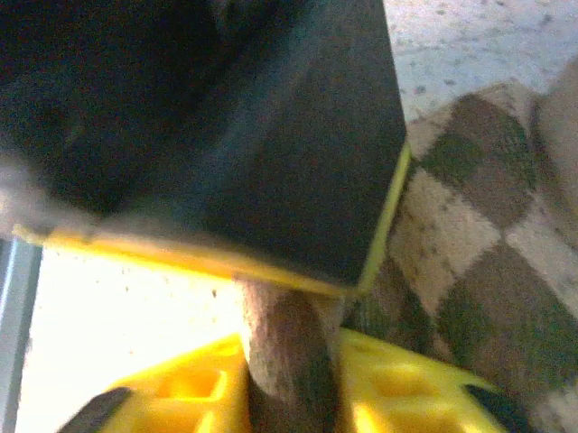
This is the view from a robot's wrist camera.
Based on this photo, what's the distance between the spot at (265, 343) and the spot at (382, 378) (inches)?
Looks like 1.0 inches.

Where along the depth axis is the spot at (410, 252), counting from the camera (inches)?
I'd say 3.8 inches.

Let me know whether the spot at (382, 378) is farther from the camera than 2 inches. Reply YES or NO.
YES

Checking: how far is the spot at (164, 16) from my camera right now (inches)?
That's 1.6 inches.

